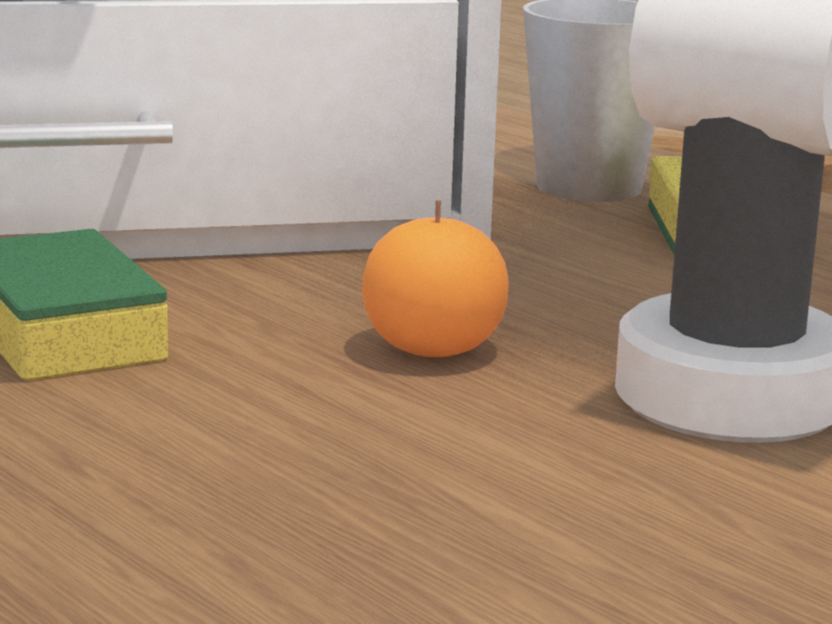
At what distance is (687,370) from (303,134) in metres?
0.287

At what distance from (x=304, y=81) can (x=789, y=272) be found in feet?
0.981

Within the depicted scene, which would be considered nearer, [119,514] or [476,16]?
[119,514]

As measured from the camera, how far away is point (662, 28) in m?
0.712

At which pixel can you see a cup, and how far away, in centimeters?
[584,100], 104.9 centimeters

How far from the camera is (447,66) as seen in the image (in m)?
0.937

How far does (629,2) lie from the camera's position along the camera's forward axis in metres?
1.105

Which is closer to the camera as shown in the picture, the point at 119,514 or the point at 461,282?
the point at 119,514

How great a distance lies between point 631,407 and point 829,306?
190 mm

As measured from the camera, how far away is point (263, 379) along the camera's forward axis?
2.587 ft

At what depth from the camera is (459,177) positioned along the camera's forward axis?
38.50 inches

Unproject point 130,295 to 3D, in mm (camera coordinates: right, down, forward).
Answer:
(-125, -7, 787)

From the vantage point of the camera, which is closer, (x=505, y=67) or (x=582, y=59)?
(x=582, y=59)

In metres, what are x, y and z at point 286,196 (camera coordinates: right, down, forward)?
(-0.068, -0.060, 0.941)

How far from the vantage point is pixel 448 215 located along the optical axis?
965 millimetres

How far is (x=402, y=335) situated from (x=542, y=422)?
83 mm

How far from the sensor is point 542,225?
40.38 inches

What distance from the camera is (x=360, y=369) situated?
803mm
